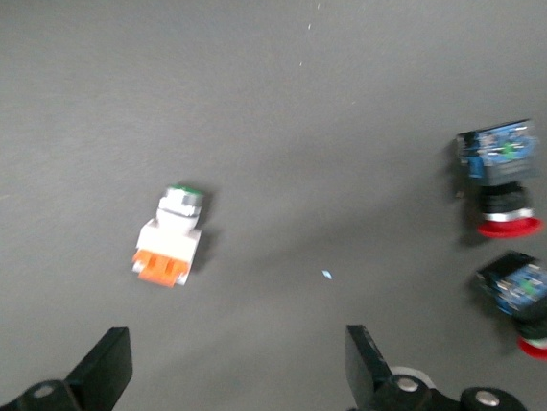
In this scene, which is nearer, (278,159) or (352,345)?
(352,345)

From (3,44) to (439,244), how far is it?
33.9 cm

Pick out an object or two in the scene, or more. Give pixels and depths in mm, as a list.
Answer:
- orange block (167, 238): 242 mm

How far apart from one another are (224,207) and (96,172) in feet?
0.306

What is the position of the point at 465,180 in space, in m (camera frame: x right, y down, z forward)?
(0.144, -0.019, 0.282)

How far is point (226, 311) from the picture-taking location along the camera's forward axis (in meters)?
0.284

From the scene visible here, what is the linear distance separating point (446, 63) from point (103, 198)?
26.3 cm

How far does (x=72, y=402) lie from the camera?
0.097 m

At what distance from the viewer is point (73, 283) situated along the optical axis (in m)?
0.270

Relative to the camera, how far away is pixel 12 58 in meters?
0.242

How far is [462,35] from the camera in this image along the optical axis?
0.264 metres

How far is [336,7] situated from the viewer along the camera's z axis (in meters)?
0.254

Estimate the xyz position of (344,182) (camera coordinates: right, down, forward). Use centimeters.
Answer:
(5.1, -1.6, 27.5)

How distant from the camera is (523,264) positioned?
0.272m

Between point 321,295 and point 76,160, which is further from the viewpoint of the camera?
point 321,295

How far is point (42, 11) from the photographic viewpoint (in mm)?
239

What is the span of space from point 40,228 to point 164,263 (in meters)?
0.099
